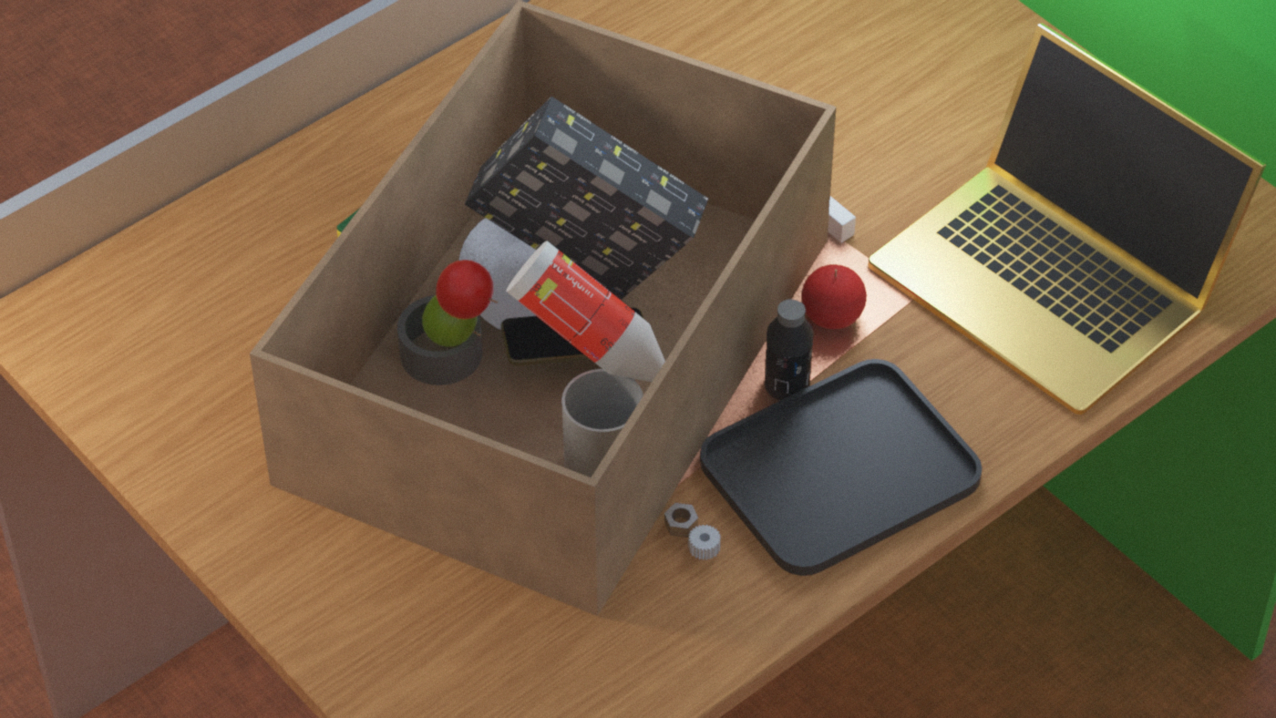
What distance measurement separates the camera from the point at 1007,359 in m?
3.307

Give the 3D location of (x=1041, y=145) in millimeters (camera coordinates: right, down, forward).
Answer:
(472, -250, 3440)

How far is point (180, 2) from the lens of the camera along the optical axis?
194.64 inches

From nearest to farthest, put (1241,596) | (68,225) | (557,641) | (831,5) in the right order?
1. (557,641)
2. (68,225)
3. (831,5)
4. (1241,596)

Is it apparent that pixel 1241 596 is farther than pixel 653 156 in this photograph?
Yes

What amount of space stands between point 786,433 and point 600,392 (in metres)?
0.219

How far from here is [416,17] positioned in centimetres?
359.2

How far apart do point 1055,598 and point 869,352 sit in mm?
932

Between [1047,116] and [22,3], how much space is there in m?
2.170

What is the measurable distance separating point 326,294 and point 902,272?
2.247ft

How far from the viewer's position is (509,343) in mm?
3265

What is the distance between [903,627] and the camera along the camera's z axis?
4.101m

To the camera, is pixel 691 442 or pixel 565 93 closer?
pixel 691 442

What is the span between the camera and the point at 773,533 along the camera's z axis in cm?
315.7

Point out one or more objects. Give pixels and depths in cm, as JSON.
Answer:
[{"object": "laptop", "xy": [1079, 228], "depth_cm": 343.7}, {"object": "bottle", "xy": [587, 314], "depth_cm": 310.0}]

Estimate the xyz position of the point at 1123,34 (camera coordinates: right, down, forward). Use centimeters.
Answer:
(59.2, -39.6, 358.0)

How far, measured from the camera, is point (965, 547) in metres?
4.192

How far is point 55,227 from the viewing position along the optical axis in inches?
133.13
